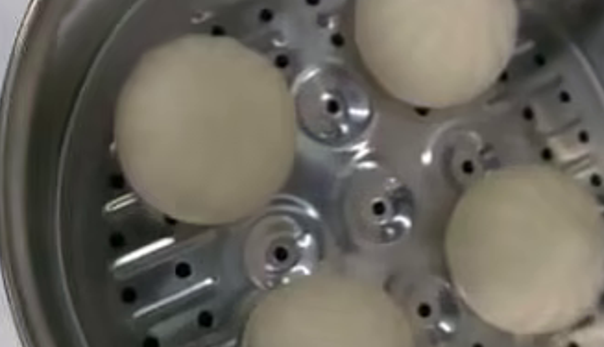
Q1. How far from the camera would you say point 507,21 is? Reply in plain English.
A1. Point 507,21 appears at a camera distance of 27.1 centimetres.

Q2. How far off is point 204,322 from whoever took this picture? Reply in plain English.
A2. The distance between the lens and point 204,322 is 25.3 centimetres.

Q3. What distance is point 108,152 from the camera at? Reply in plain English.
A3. Relative to the camera, point 108,152 sits at a depth of 25.3 centimetres.

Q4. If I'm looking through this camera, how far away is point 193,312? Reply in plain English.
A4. Point 193,312 is at a depth of 24.9 centimetres.

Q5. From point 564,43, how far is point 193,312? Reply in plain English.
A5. Point 193,312 lies at a distance from point 564,43 of about 21.7 centimetres.

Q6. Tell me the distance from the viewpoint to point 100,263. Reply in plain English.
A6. The estimated depth of point 100,263 from the camera is 24.1 centimetres.

